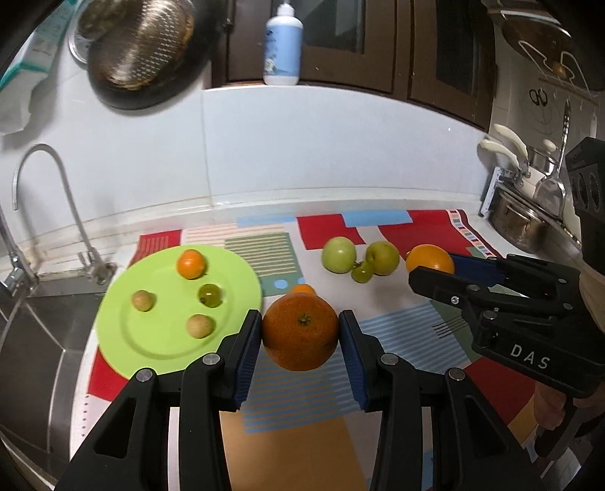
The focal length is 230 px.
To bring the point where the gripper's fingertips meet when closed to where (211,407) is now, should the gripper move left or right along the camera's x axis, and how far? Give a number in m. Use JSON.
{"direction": "left", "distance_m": 0.026}

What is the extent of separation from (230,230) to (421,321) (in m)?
0.322

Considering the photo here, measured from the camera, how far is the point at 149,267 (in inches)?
11.33

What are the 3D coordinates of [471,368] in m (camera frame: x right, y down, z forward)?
(0.200, 0.130, 0.193)

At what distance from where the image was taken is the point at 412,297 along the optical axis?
28.7cm

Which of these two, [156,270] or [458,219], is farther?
[458,219]

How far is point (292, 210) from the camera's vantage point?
0.412 meters

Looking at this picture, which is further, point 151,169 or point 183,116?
point 151,169

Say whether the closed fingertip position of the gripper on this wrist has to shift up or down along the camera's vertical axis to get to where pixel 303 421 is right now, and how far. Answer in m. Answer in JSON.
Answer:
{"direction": "down", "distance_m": 0.107}

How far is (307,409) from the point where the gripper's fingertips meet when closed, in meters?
0.110

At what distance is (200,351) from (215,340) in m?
0.020

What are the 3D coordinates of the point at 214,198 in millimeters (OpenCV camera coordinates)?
(-149, -103, 379)

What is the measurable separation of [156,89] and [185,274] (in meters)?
0.273

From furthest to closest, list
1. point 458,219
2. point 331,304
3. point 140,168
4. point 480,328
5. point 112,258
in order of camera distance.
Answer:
point 458,219
point 112,258
point 140,168
point 331,304
point 480,328

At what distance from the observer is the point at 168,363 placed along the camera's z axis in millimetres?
185

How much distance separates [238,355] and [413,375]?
65mm

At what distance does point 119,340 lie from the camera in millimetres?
191

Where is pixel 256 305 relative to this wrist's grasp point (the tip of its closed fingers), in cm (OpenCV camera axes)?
(-4.7, 1.9, 11.6)

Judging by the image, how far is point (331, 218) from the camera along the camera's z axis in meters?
0.417

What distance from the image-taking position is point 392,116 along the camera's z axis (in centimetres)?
35.1

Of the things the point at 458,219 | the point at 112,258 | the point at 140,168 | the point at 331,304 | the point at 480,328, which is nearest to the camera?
the point at 480,328

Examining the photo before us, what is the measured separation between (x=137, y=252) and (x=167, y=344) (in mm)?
201

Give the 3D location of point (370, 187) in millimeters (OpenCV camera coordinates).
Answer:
(142, -139, 439)

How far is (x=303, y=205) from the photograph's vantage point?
1.351ft

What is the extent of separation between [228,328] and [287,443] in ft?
0.428

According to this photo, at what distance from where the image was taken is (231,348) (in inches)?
3.50
